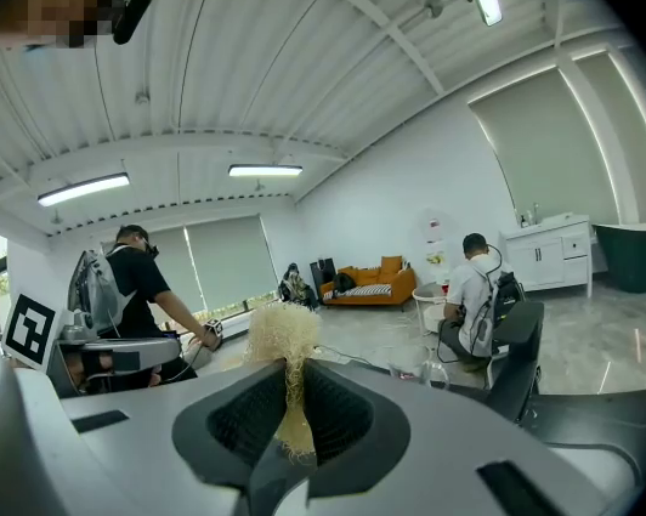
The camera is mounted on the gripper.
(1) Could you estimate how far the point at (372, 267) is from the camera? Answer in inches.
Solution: 136.5 inches, roughly.
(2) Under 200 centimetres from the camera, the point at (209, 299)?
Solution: no
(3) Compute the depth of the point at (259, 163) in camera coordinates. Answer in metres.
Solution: 2.781 metres from the camera.
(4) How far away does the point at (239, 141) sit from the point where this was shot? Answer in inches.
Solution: The point at (239, 141) sits about 76.7 inches away.
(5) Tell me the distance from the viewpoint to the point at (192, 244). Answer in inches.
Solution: It's roughly 124.7 inches from the lens.
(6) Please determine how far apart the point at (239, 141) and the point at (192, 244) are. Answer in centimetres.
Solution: 234.7 centimetres or so.
